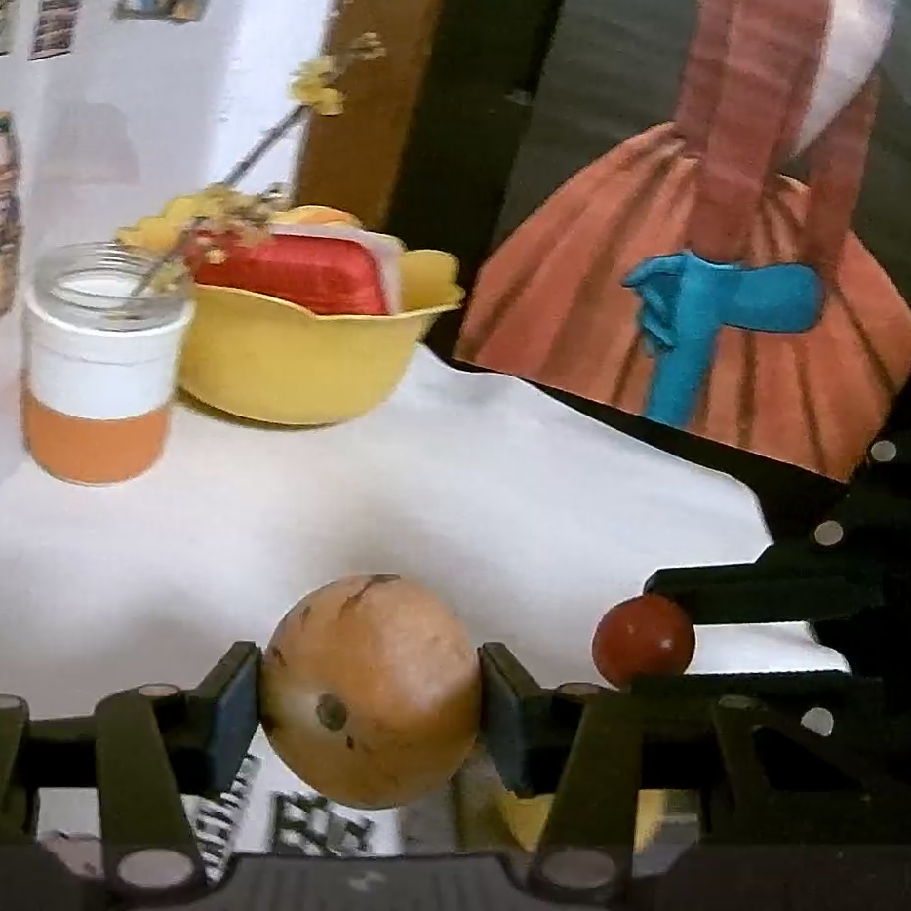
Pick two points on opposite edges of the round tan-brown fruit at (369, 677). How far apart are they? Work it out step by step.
Real span ≈ 4.7 cm
Endpoints: (369, 575), (369, 808)
Span in the image = 808 − 575 = 233 px
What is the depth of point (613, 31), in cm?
61.5
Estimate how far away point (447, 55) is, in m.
0.654
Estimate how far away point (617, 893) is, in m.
0.054
